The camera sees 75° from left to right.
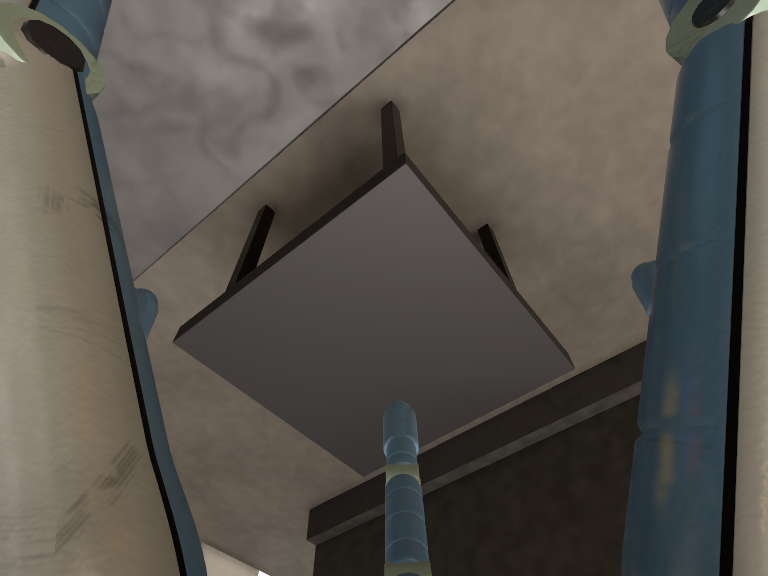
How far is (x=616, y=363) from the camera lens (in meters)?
1.488

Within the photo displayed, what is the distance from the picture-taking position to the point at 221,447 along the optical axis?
68.00 inches

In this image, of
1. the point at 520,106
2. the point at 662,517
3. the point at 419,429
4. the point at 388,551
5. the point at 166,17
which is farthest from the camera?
the point at 520,106

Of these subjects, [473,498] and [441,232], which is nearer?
[441,232]

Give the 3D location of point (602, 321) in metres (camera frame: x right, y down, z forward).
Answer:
(0.620, 0.095, 1.431)

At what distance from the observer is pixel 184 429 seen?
5.478ft

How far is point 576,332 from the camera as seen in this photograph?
145.3cm

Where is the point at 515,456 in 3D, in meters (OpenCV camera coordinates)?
(0.409, 0.524, 1.567)

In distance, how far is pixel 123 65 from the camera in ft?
0.977

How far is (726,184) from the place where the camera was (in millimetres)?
49

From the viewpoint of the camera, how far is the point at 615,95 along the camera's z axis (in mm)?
1071

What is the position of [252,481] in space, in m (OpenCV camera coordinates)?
(-0.481, 0.707, 1.843)

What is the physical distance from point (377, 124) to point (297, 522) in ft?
5.286

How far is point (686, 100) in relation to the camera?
0.059 meters

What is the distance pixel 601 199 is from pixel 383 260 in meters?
0.729

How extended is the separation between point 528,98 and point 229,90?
908 mm

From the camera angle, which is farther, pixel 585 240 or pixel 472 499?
pixel 472 499

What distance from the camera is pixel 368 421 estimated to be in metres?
0.938

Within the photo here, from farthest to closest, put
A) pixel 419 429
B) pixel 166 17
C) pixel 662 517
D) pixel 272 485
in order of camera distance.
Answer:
pixel 272 485
pixel 419 429
pixel 166 17
pixel 662 517

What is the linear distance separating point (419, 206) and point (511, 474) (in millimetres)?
1139

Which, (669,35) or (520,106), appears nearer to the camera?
(669,35)

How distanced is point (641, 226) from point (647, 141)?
0.726 ft

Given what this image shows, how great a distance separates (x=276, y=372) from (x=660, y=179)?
97.8cm
